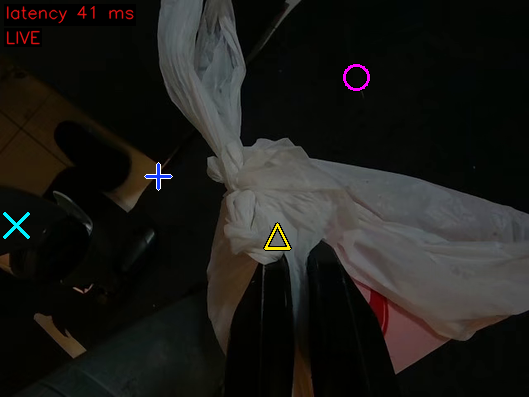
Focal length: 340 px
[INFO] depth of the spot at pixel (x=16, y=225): 0.359 m
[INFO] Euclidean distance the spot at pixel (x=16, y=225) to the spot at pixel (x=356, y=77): 0.746 m
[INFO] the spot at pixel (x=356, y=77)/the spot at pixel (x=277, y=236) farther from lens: the spot at pixel (x=356, y=77)
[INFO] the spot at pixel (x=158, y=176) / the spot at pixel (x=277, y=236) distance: 0.768 m
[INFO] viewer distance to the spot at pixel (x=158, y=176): 0.811 m
